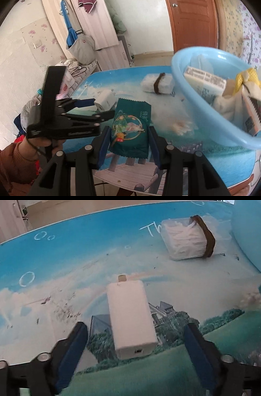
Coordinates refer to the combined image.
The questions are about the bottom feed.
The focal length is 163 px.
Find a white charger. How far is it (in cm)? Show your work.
Pixel: (131, 319)
Edges: (110, 320), (150, 312)
Apparent size = sqrt((150 - 110)^2 + (320 - 312)^2) = 41 px
Actual size: about 2.5 cm
Depth = focal length * actual size / apparent size = 163 * 2.5 / 41 = 9.9 cm
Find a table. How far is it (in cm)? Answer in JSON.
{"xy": [27, 274], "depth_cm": 15.4}
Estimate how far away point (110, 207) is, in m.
1.254
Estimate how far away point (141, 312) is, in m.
0.097
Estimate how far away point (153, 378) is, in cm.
10.1
